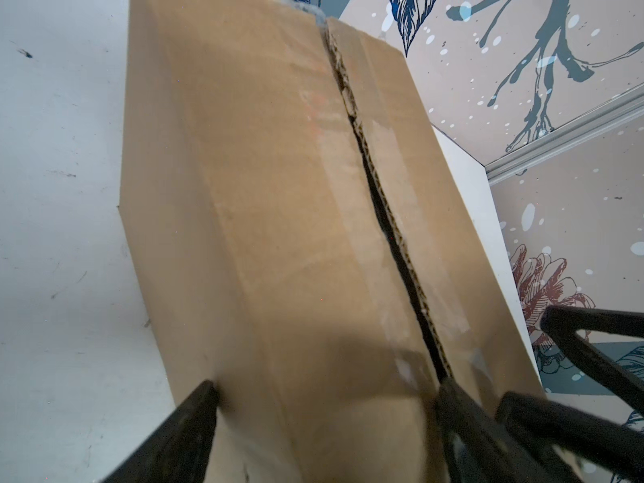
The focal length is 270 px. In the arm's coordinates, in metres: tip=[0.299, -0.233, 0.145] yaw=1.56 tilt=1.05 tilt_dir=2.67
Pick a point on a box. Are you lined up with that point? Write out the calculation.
Box: pixel (322, 292)
Spot straight below the gripper: (322, 392)
Gap right in the picture ≈ -0.018 m
Gap up in the picture ≈ 0.025 m
Picture right, in the arm's axes = (cos(yaw), sin(yaw)) = (cos(1.56), sin(1.56)) = (0.011, 1.000)
Picture up, in the arm's axes = (-sin(yaw), cos(yaw)) = (-1.000, 0.011)
Move = gap right × picture right + gap up × picture up = -0.018 × (0.011, 1.000) + 0.025 × (-1.000, 0.011) = (-0.025, -0.018) m
Goal = tip + move = (0.299, -0.233) + (-0.025, -0.018) = (0.274, -0.251) m
Distance to move = √((-0.025)² + (-0.018)²) = 0.031 m
Lined up (within 0.02 m)? 0.031 ≥ 0.02, so no
